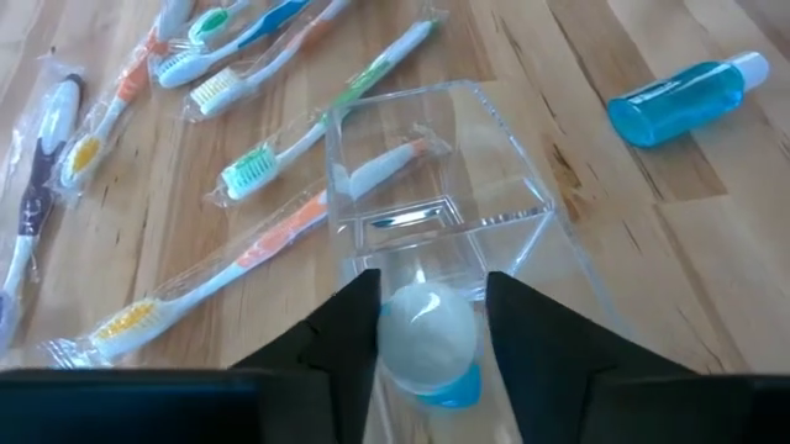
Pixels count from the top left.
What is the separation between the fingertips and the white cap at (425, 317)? Approximately 2.4 centimeters.
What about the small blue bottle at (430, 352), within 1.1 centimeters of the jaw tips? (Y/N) N
